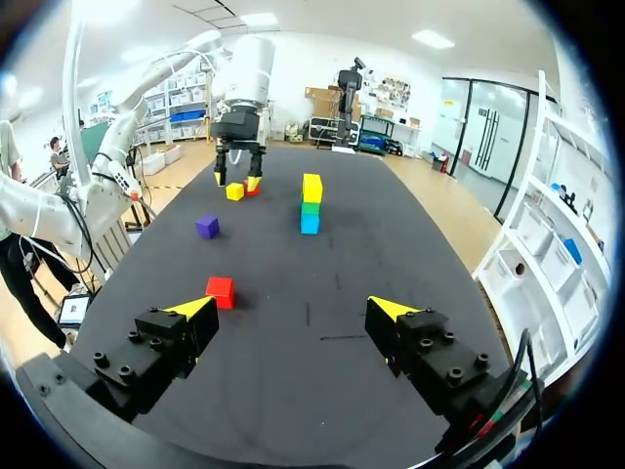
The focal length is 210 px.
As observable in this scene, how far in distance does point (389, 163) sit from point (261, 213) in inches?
141.49

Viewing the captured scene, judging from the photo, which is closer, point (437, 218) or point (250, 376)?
point (250, 376)

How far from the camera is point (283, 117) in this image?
3949mm

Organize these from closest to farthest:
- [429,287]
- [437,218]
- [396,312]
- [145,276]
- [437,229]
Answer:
[396,312]
[145,276]
[429,287]
[437,229]
[437,218]

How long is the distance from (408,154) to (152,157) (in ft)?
16.756

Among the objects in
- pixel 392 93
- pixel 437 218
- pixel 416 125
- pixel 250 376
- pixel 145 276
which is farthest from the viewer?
pixel 416 125

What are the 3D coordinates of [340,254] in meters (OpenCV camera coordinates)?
(0.070, 0.046, 0.346)

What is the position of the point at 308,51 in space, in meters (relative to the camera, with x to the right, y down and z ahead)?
(0.185, -3.646, 3.109)

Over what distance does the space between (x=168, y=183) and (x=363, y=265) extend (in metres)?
2.617

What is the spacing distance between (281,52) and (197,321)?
187.83 inches

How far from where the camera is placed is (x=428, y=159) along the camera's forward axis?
4.113 meters

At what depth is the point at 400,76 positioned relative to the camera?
10.731 feet

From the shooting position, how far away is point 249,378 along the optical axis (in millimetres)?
174

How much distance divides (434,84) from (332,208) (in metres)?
5.375

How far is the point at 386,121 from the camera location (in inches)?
141.38

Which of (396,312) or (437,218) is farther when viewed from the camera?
(437,218)

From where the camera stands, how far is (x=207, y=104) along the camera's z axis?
341.8cm

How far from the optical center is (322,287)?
0.943ft

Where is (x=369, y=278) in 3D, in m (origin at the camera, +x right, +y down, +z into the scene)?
(0.110, 0.081, 0.304)

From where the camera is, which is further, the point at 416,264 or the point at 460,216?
the point at 460,216

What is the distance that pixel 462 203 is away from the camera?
2.441 m

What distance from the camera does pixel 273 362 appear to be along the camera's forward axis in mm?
193

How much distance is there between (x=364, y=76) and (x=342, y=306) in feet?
15.629
